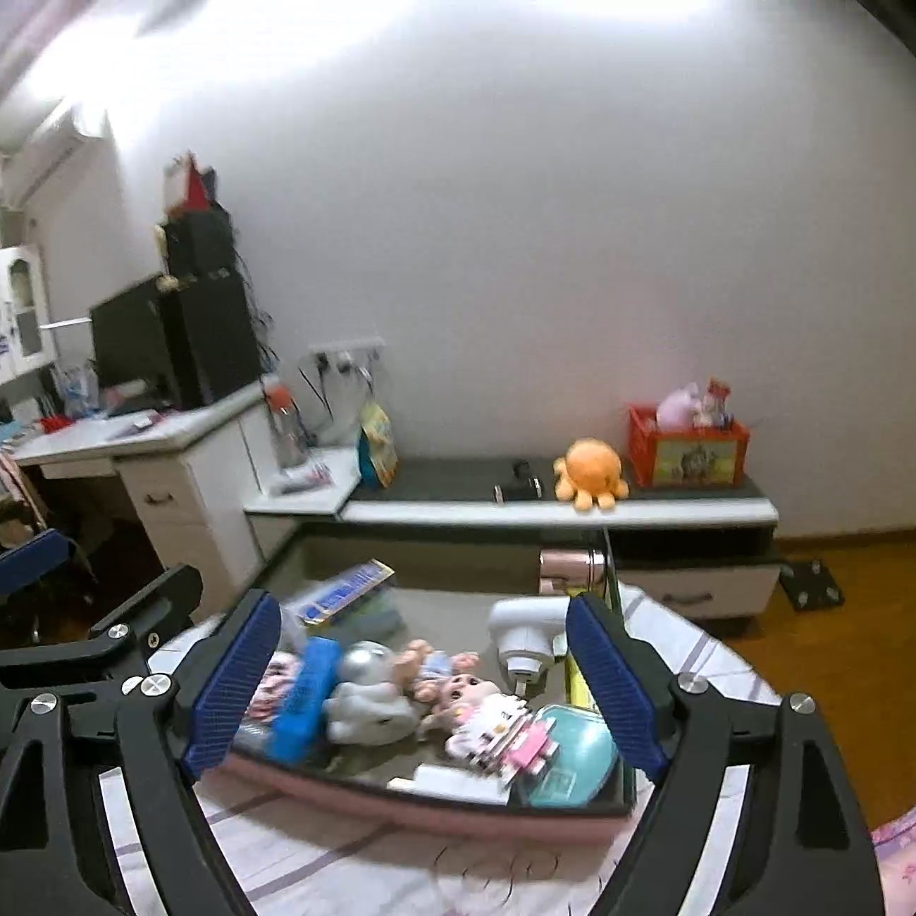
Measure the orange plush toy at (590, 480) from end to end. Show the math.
Real span ~ 16.0 cm
Endpoints: (586, 439), (593, 504)
Span in pixels = sqrt((593 - 586)**2 + (504 - 439)**2) = 65 px
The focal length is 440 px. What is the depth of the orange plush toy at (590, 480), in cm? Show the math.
Depth = focal length * real span / span in pixels = 440 * 16.0 / 65 = 108.3 cm
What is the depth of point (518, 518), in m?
1.004
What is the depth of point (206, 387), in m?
1.089
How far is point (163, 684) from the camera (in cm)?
7.3
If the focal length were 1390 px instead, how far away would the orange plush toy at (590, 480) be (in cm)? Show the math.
Depth = focal length * real span / span in pixels = 1390 * 16.0 / 65 = 342.2 cm
